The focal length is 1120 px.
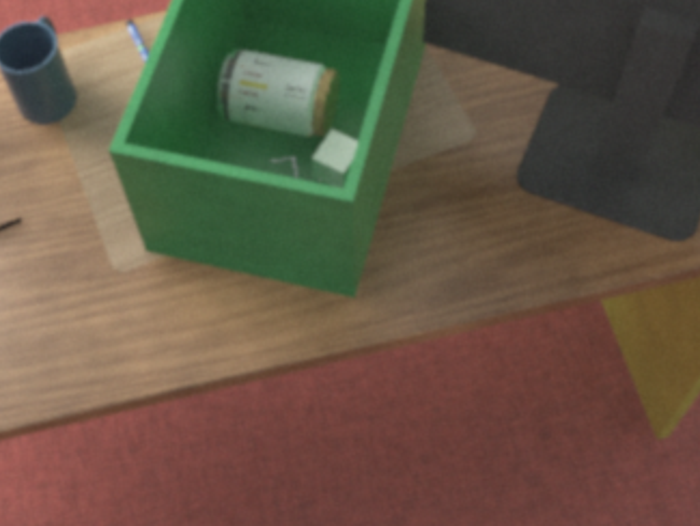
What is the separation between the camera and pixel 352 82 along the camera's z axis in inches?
57.11

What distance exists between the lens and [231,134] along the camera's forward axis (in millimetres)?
1416

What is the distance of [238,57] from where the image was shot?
136.5 centimetres

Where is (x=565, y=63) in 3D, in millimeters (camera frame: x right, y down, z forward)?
(241, -223, 1270)

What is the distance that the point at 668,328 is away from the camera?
68.25 inches

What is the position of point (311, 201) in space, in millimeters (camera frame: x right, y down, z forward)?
(-39, -62, 1136)

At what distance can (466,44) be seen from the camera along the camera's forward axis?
1.309 m

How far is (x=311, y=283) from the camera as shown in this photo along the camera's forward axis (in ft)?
4.281

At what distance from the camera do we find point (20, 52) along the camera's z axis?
141.0 centimetres

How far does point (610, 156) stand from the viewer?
1337 millimetres

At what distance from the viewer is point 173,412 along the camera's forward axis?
193.2 cm
